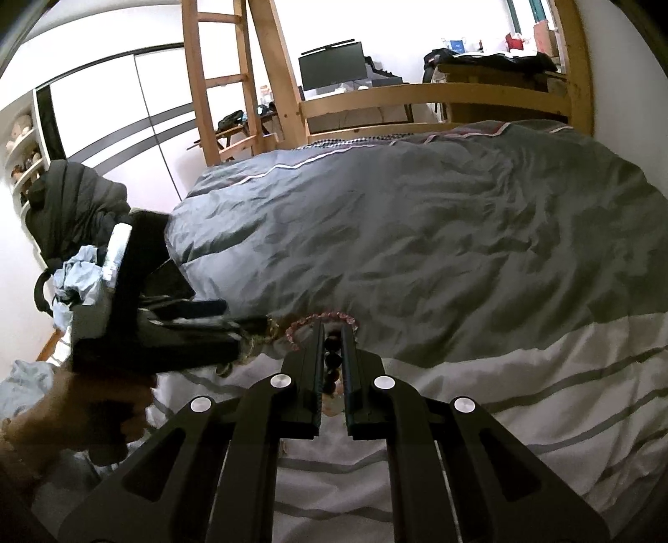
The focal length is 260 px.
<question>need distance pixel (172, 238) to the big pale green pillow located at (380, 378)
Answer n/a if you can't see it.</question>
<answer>n/a</answer>
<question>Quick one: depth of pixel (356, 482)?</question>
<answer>135 millimetres</answer>
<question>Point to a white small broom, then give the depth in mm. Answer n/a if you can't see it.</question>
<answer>n/a</answer>
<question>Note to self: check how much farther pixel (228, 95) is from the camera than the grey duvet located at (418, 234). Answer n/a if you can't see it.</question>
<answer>1713 millimetres</answer>
